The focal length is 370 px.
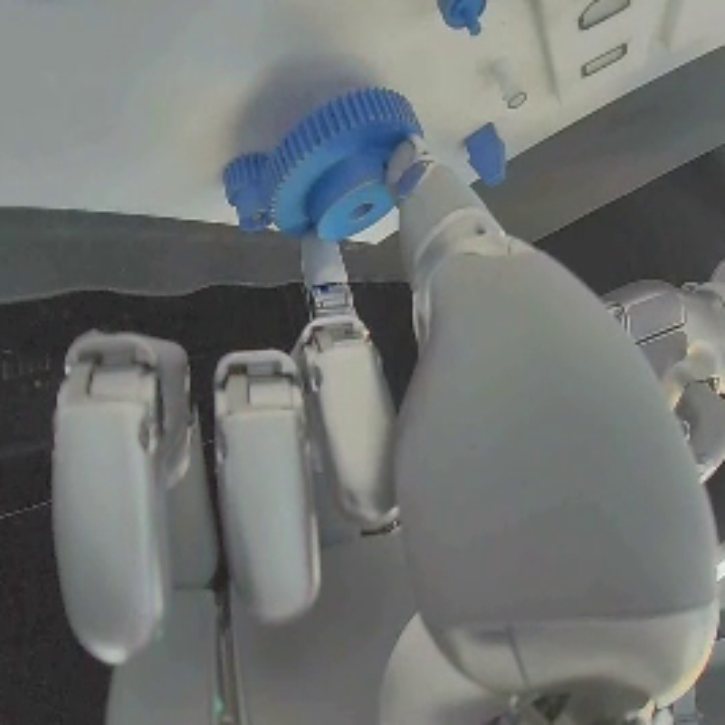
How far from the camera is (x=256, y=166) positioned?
5.26 inches

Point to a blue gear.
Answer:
(335, 161)

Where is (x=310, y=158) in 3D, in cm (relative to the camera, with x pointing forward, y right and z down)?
(11.1, -1.8, -5.2)

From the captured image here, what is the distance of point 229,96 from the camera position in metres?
0.105

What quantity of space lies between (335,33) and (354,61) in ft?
0.048

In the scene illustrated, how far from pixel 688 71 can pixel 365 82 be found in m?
0.231

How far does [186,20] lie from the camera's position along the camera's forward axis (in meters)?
0.074

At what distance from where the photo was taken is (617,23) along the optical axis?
9.9 cm

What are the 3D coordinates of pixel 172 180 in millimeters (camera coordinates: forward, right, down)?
(134, -80, -57)

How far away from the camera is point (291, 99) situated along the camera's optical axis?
0.118 m

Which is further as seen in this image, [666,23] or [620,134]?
[620,134]

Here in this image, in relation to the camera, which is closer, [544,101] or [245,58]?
[245,58]

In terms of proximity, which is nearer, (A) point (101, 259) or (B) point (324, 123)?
(B) point (324, 123)

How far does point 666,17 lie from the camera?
0.100 meters

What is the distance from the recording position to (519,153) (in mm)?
223

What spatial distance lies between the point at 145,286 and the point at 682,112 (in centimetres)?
44.5

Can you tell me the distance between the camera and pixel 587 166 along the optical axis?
0.956 ft
